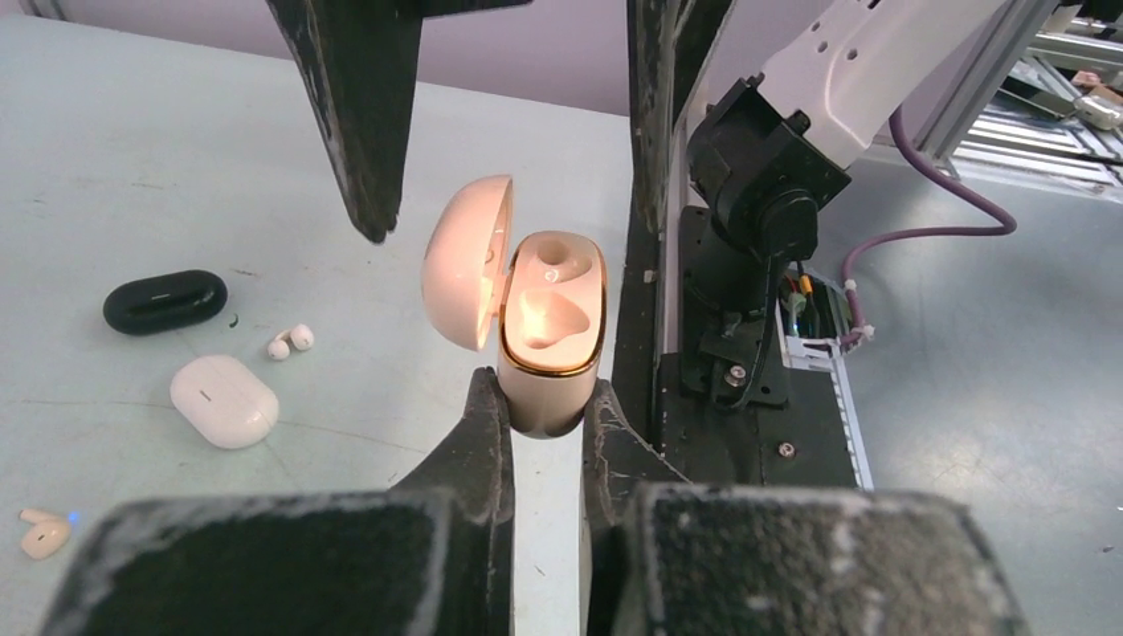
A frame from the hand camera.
Where along the depth axis is the pink case at (550, 331), counting from the camera (millimeters)? No need to be exact.
121
Work out how far the black case at (164, 300) is from the camera's viewpoint. In millimeters, please. No need to be exact.
350
What's the range from the camera to the white case at (224, 399) (millimeters)? No need to be exact.
307
Straight-line distance, the pink earbud at (44, 533) to the lid at (466, 259) (millimeters)? No need to be exact.
299
How wide is the black case at (164, 300), for grasping purposes (millimeters)? No need to be exact.
34
I need to know which of the lid and the black rail is farther from the camera.
black rail
